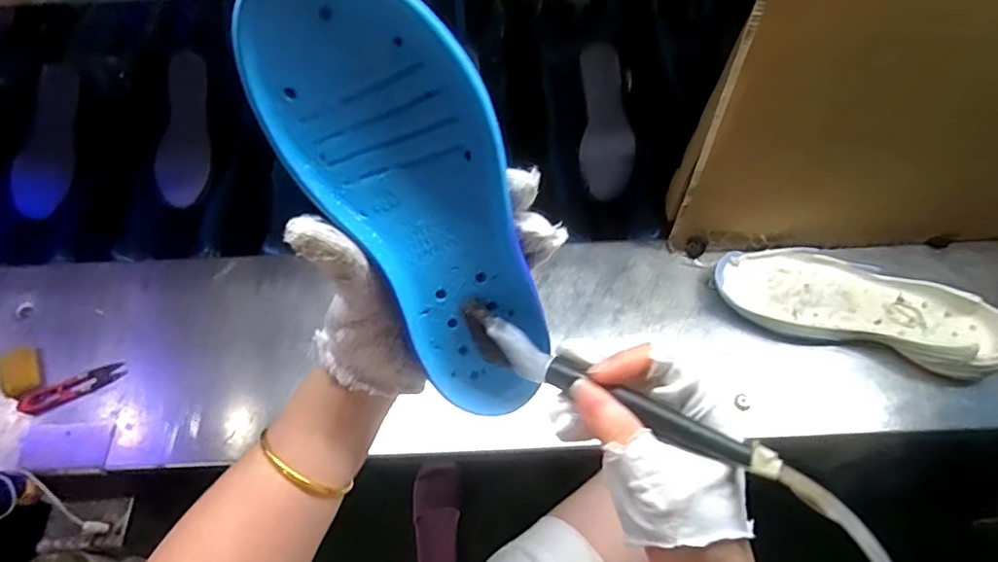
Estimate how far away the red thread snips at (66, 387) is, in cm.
58.9
